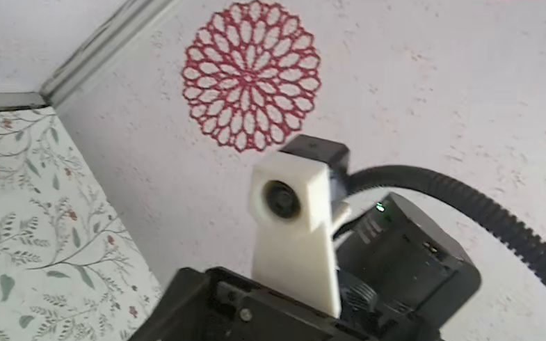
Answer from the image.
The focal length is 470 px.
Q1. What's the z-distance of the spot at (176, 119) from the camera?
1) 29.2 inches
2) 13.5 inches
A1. 1

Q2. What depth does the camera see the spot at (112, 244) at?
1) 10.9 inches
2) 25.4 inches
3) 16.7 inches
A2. 2

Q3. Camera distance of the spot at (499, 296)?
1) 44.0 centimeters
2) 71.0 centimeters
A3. 2

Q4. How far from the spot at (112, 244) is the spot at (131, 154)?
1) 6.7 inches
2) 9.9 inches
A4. 1

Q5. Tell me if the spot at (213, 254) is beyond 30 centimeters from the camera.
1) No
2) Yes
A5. 2

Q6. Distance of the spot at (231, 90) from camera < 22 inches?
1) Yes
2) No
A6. 2

